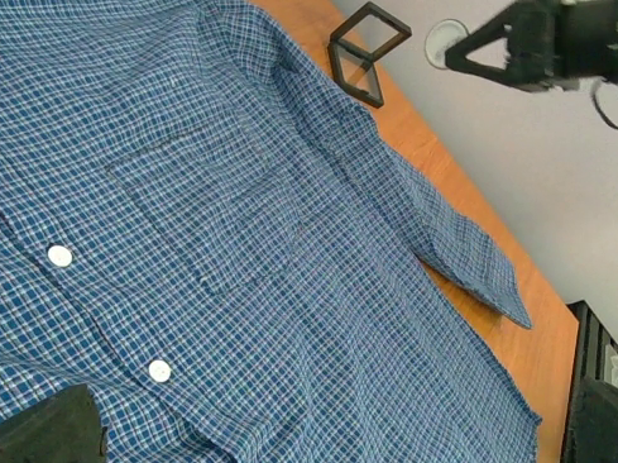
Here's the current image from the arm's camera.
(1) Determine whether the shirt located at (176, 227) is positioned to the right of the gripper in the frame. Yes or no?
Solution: No
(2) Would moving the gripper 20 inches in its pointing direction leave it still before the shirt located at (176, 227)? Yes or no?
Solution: No
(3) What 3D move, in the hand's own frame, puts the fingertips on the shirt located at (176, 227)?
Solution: Left: 4.1 inches, down: 2.4 inches, forward: 8.9 inches
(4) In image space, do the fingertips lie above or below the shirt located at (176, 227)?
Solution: Below
